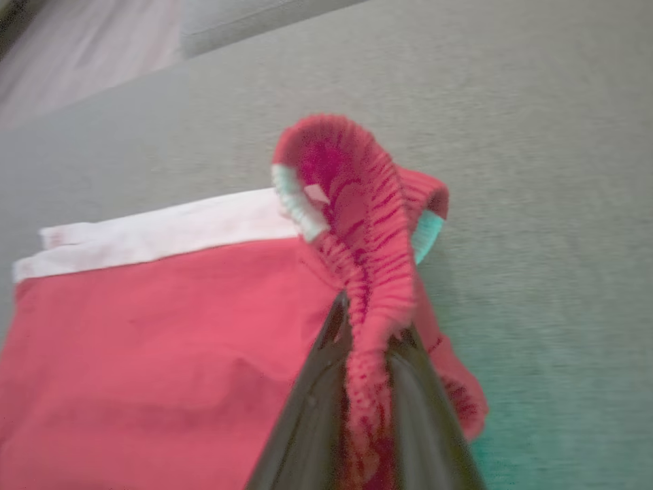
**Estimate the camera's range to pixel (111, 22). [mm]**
1763

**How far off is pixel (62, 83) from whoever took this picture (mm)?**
1585

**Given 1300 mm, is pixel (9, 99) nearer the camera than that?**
No

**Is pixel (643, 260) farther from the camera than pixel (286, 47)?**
No

